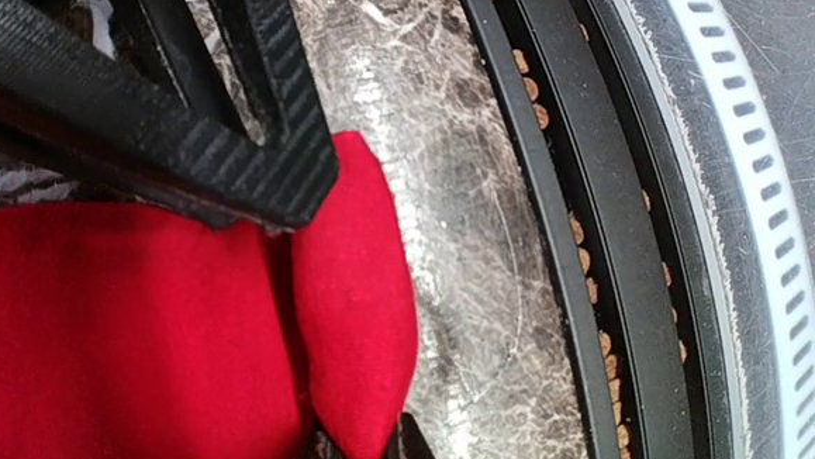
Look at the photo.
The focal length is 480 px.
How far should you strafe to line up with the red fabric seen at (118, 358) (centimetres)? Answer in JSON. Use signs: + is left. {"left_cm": 5}
